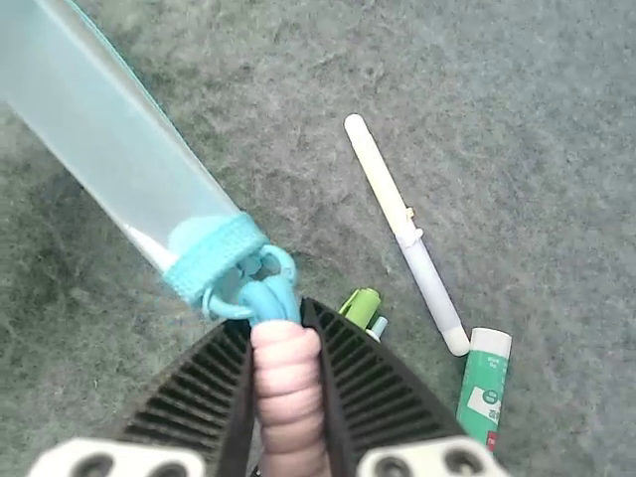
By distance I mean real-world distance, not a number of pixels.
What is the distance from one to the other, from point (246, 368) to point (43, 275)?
158 millimetres

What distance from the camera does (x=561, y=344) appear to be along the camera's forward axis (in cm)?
25.3

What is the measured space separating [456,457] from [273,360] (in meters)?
0.048

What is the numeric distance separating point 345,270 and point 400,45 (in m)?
0.155

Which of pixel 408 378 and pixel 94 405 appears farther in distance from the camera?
pixel 94 405

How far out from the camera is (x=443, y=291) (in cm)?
23.9

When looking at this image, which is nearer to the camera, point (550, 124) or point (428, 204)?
point (428, 204)

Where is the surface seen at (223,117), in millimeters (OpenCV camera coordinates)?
(-58, -68, 250)

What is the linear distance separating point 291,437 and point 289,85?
209 mm

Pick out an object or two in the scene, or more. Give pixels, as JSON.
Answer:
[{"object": "translucent pale-blue zip pouch", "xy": [109, 128]}]

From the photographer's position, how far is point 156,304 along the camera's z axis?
217 mm

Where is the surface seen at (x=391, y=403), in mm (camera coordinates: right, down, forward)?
(13, 33, 91)

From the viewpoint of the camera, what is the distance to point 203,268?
11.6 cm

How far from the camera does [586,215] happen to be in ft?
0.920

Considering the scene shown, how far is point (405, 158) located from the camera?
266 mm

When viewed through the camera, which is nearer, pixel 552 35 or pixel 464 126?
pixel 464 126

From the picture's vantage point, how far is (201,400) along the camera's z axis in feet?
0.296

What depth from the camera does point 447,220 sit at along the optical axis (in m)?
0.261
